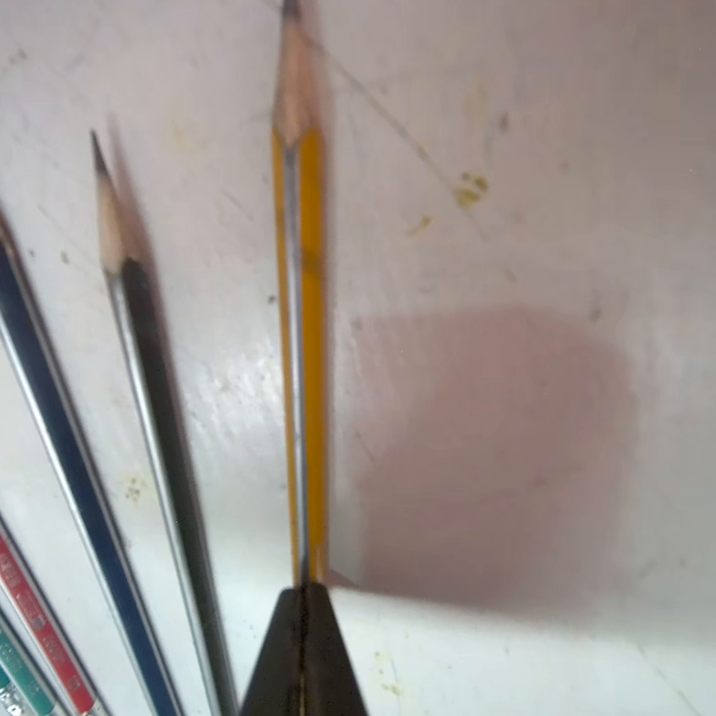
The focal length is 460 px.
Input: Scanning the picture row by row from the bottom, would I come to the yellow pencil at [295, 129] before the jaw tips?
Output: No.
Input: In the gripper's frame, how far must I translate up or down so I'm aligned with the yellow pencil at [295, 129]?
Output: Move the gripper 3.3 in up.
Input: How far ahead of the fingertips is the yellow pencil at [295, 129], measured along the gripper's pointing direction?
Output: 0.4 in more.
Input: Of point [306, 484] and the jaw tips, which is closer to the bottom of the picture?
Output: The jaw tips are nearer the bottom of the picture than point [306, 484].
